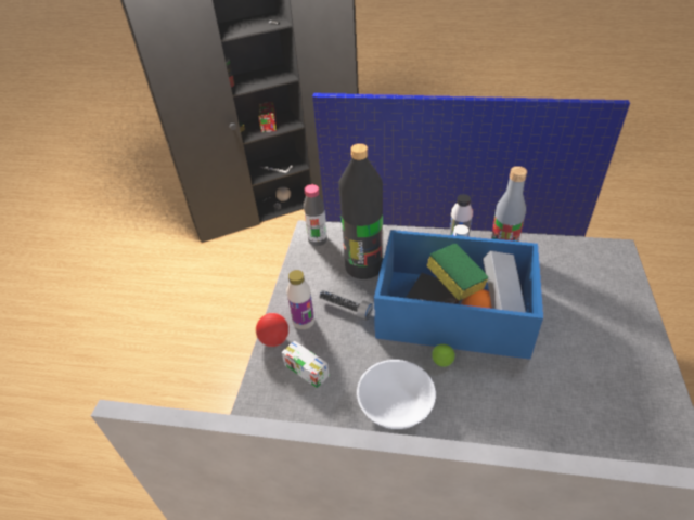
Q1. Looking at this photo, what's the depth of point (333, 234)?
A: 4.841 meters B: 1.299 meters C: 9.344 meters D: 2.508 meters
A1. B

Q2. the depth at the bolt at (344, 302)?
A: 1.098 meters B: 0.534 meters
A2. A

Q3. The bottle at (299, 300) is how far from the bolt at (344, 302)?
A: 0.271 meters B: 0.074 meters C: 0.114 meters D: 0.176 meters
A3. C

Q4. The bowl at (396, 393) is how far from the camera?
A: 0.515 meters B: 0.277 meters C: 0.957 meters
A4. C

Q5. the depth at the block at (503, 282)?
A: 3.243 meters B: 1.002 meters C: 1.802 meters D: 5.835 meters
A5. B

